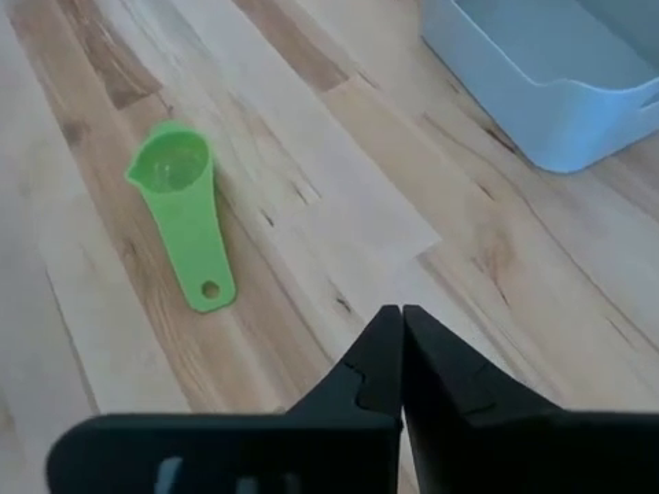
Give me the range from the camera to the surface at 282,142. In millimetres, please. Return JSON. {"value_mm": 321}
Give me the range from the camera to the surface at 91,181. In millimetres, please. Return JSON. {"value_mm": 325}
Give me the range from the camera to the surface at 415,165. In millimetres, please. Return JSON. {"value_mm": 298}
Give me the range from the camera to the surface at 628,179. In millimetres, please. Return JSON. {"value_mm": 274}
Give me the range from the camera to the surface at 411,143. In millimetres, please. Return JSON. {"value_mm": 306}
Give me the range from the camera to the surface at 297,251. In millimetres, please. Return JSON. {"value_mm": 281}
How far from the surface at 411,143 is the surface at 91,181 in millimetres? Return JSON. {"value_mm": 228}
